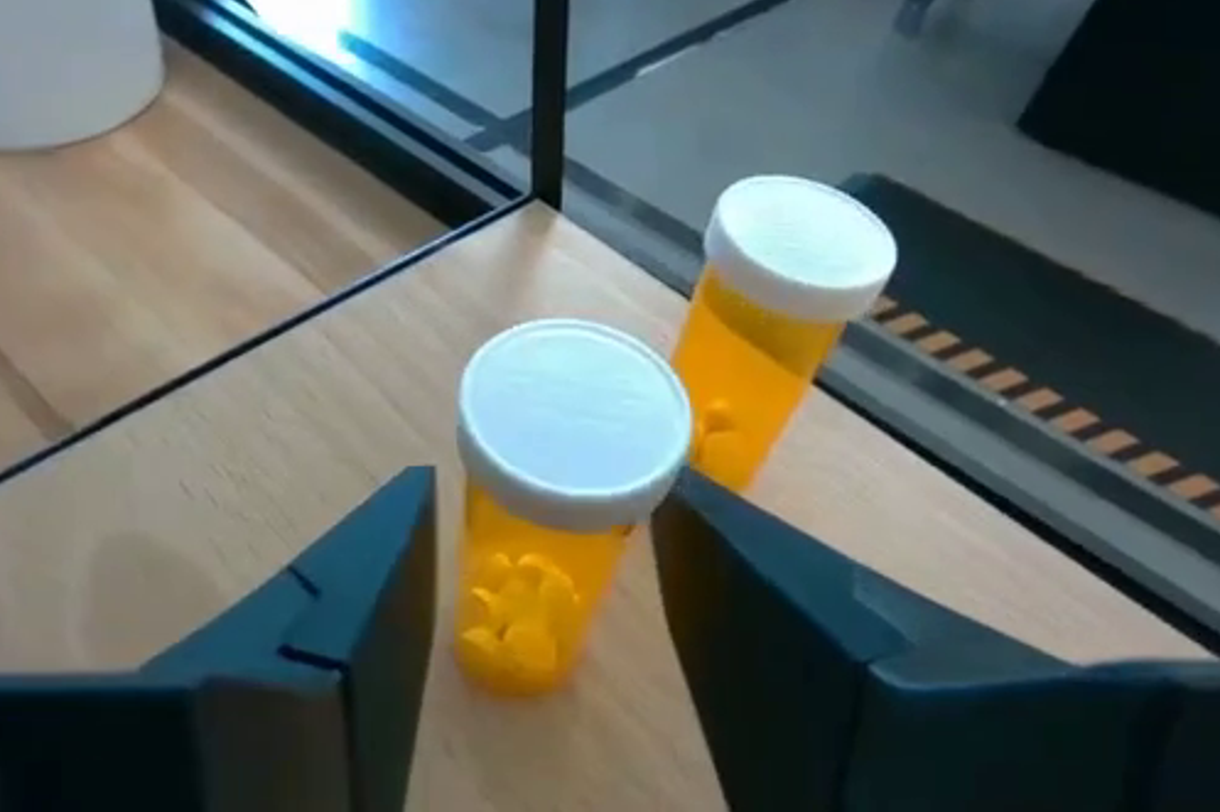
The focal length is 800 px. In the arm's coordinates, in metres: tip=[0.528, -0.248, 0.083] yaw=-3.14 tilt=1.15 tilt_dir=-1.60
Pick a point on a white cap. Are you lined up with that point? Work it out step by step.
White cap: at (543, 513)
Where the gripper would land if lowered vertically: (573, 519)
Offset right in the picture: about -0.007 m
Offset up in the picture: about -0.014 m
Picture right, in the arm's axes = (cos(yaw), sin(yaw)) = (cos(-3.14), sin(-3.14)) = (-1.000, -0.002)
Picture up, in the arm's axes = (-sin(yaw), cos(yaw)) = (0.002, -1.000)
Move = offset right * picture right + offset up * picture up = -0.007 * (-1.000, -0.002) + (-0.014) * (0.002, -1.000) = (0.007, 0.014) m
Goal = tip + move = (0.528, -0.248) + (0.007, 0.014) = (0.535, -0.234) m
Distance to move = sqrt(0.007^2 + 0.014^2) = 0.016 m
Lined up (within 0.02 m)? 0.016 < 0.02, so yes
